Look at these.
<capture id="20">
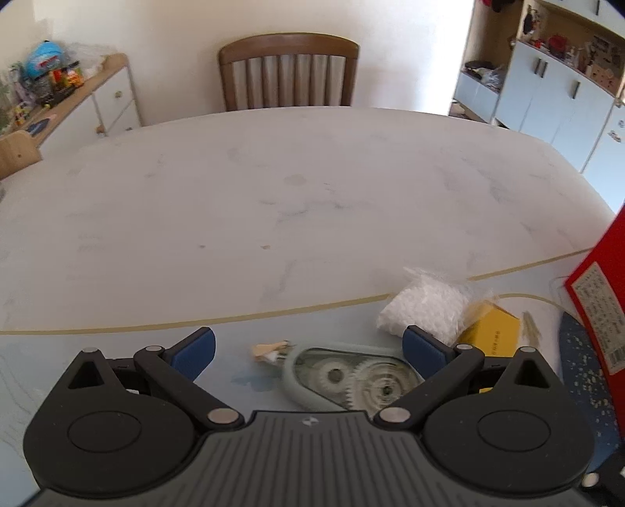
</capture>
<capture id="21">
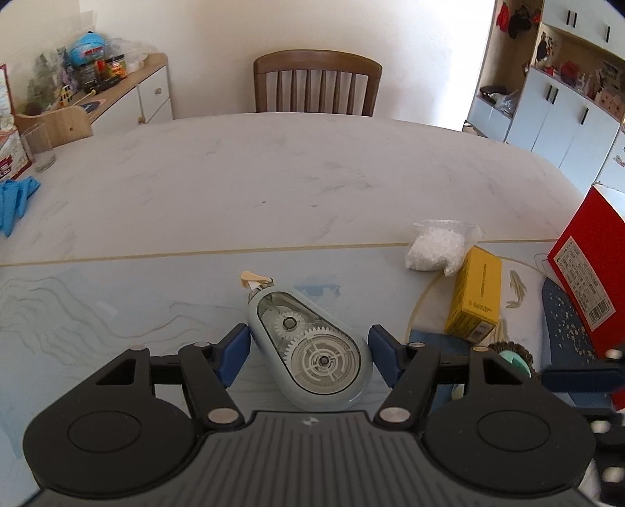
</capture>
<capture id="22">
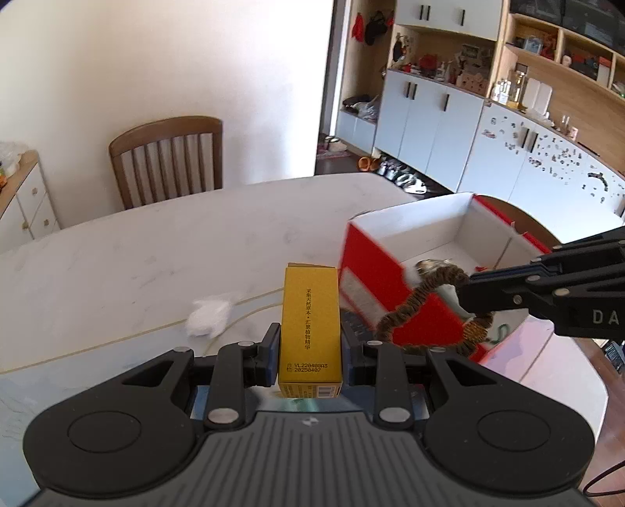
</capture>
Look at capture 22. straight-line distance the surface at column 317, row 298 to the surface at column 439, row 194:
2440 millimeters
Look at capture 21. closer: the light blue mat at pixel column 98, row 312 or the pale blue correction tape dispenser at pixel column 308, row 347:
the pale blue correction tape dispenser
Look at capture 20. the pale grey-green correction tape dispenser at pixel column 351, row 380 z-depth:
142 millimeters
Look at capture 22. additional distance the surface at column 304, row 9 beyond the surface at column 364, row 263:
580 millimeters
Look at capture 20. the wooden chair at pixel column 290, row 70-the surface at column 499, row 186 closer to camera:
the surface at column 499, row 186
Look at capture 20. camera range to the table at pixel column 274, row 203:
244 millimeters
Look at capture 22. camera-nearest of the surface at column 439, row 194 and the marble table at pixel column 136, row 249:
the marble table at pixel column 136, row 249
